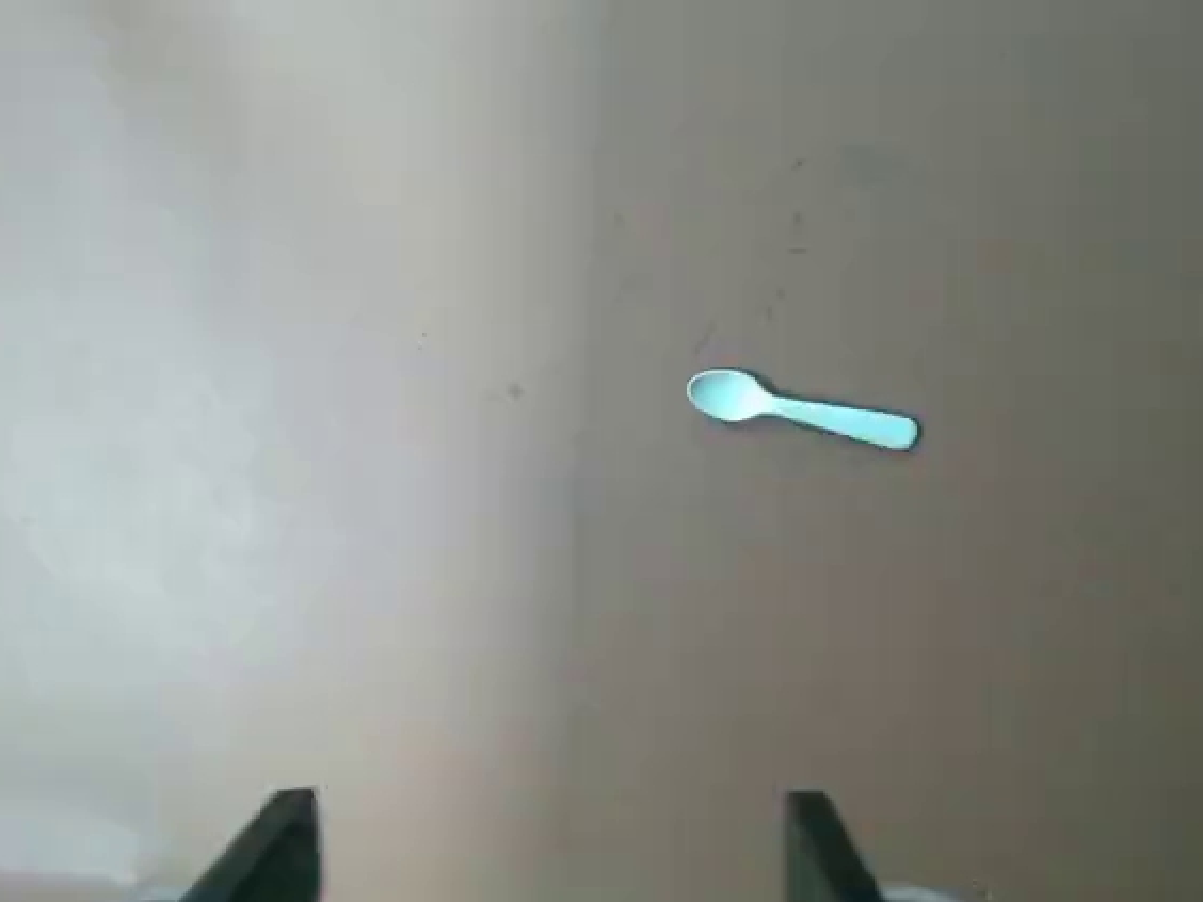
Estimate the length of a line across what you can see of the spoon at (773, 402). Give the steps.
Physical size: about 15.7 cm
Edge pixels: (687, 388), (919, 427)
Size in the image = sqrt((919 - 687)^2 + (427 - 388)^2) = 235 px
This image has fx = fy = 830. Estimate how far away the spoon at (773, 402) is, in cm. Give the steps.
Depth = focal length * physical size / size in the image = 830 * 15.7 / 235 = 55.5 cm
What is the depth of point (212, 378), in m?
0.59
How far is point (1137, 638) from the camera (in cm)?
57.1
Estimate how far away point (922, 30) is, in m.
0.51
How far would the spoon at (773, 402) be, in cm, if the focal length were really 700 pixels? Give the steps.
Depth = focal length * physical size / size in the image = 700 * 15.7 / 235 = 46.8 cm
